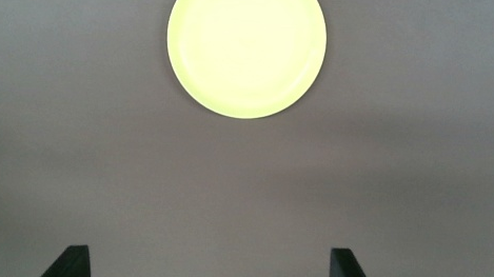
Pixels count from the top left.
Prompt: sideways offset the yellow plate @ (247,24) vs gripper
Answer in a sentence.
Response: Seen from the wrist camera, the yellow plate is offset from the fingertips by 0.020 meters to the right.

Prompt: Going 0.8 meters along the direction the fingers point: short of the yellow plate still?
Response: No

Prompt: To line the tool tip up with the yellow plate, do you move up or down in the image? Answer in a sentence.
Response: In the gripper's camera frame, the direction toward the yellow plate is up.

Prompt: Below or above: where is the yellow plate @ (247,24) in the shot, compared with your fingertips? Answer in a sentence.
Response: In the shot, the yellow plate @ (247,24) is above the fingertips.

